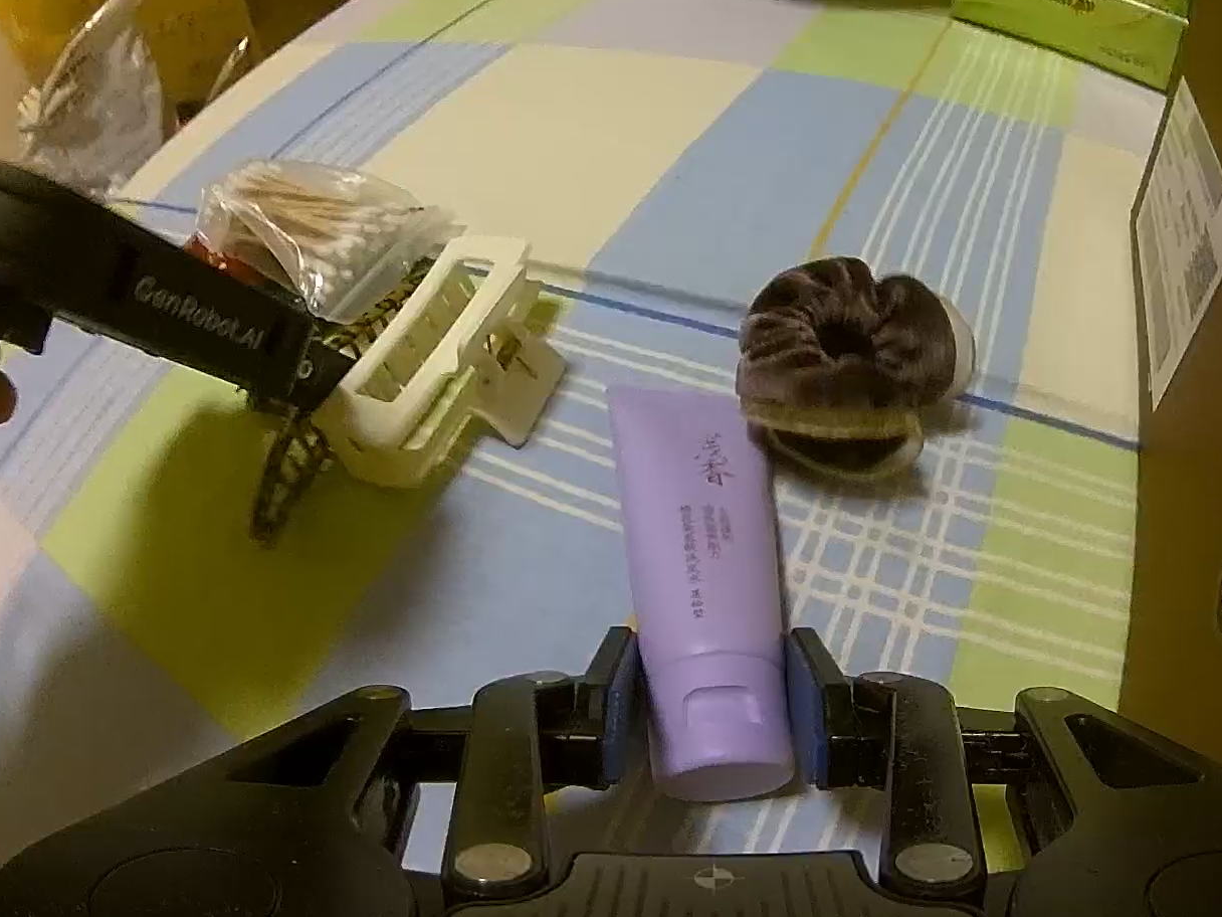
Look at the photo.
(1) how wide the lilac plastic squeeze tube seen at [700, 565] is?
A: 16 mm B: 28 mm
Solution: B: 28 mm
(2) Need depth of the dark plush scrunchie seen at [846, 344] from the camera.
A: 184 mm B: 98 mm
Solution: A: 184 mm
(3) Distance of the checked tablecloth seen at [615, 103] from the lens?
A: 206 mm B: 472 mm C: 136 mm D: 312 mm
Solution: D: 312 mm
